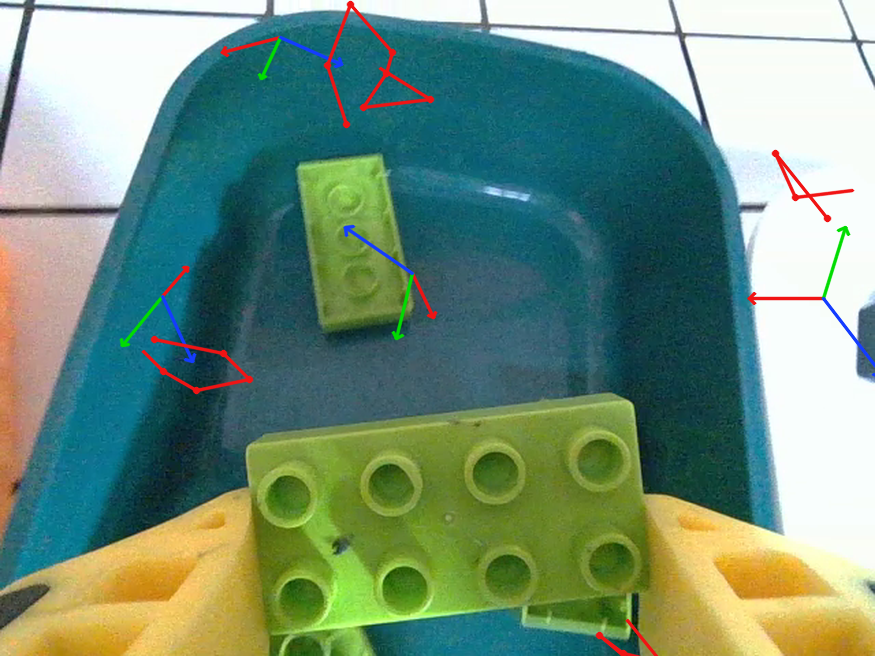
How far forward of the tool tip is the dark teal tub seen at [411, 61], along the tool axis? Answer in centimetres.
12.2

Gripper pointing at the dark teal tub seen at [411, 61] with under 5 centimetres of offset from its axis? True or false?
false

